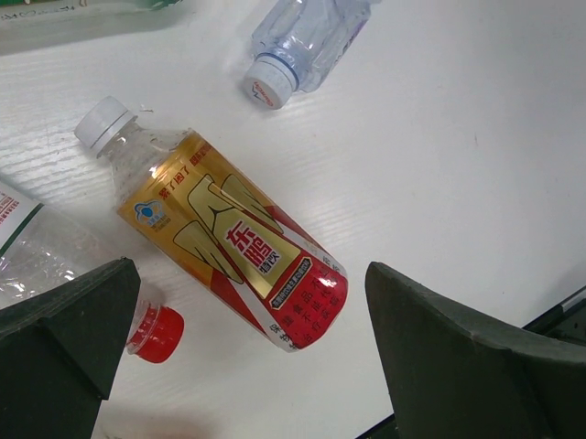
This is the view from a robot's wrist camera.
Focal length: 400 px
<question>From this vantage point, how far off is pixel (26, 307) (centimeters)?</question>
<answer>8.9cm</answer>
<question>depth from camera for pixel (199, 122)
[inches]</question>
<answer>10.5in</answer>
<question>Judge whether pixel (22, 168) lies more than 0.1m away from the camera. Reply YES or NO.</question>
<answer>YES</answer>
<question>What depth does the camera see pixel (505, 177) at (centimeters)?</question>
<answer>42.4cm</answer>
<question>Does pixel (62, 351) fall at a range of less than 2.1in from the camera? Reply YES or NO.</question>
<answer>NO</answer>
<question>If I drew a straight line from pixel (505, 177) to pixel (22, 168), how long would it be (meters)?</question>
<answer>0.428m</answer>
